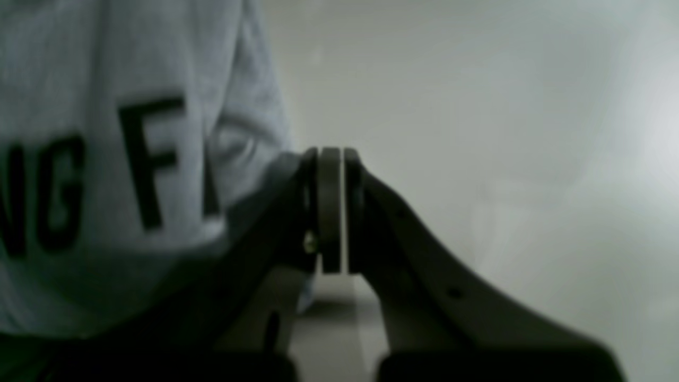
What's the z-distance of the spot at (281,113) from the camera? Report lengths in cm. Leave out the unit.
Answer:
12.6
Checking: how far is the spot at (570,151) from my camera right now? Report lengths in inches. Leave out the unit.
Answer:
4.5
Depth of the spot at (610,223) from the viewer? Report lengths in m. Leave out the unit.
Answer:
0.115
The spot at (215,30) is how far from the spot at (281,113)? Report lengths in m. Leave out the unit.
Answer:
0.044
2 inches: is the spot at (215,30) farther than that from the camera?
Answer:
Yes
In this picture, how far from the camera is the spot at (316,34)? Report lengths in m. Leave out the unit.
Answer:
0.121
